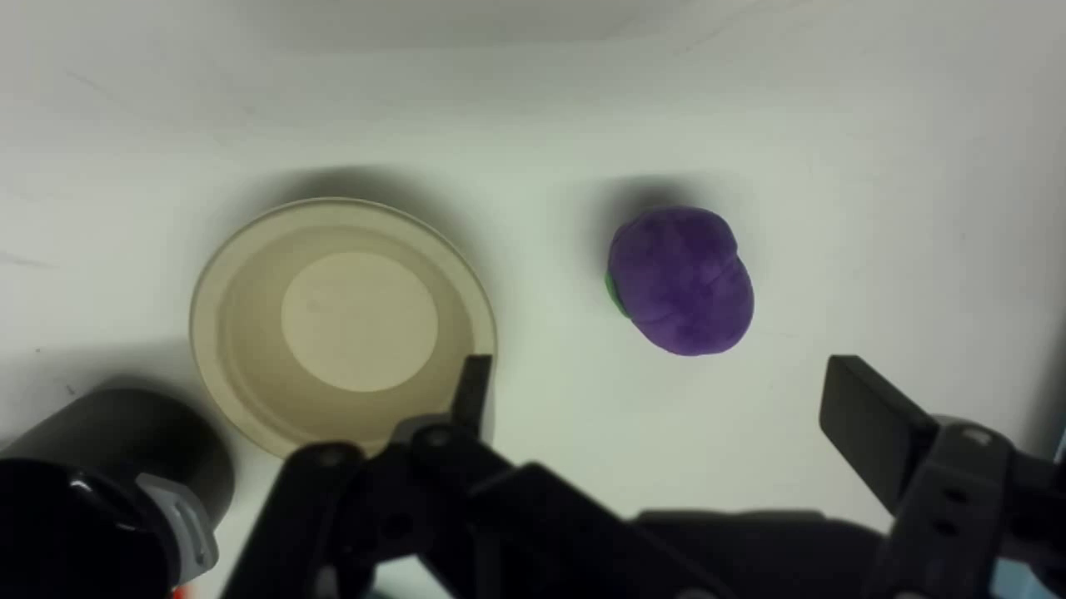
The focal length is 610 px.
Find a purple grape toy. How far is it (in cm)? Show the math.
Location: (679, 281)
Edges: (651, 210), (706, 353)
Span in pixels = sqrt((706 - 651)^2 + (353 - 210)^2) = 153 px
Actual span: about 7.7 cm
Distance from the camera = focal length * actual span / span in pixels = 610 * 7.7 / 153 = 30.7 cm
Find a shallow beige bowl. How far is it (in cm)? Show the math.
Location: (342, 313)
Edges: (212, 395), (457, 254)
Span in pixels = sqrt((457 - 212)^2 + (395 - 254)^2) = 283 px
Actual span: about 15.3 cm
Distance from the camera = focal length * actual span / span in pixels = 610 * 15.3 / 283 = 33.0 cm
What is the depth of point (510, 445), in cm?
39.0
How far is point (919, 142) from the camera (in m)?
0.34
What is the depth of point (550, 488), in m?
0.09
